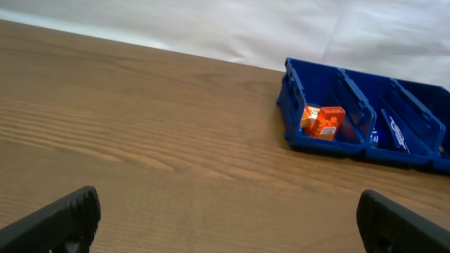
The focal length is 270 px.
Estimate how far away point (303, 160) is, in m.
0.380
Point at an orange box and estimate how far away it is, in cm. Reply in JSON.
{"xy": [329, 121], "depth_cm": 38.0}
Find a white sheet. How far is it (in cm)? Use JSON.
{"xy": [376, 15], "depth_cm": 53.4}
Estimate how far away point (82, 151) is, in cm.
32.1
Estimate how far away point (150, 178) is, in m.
0.307
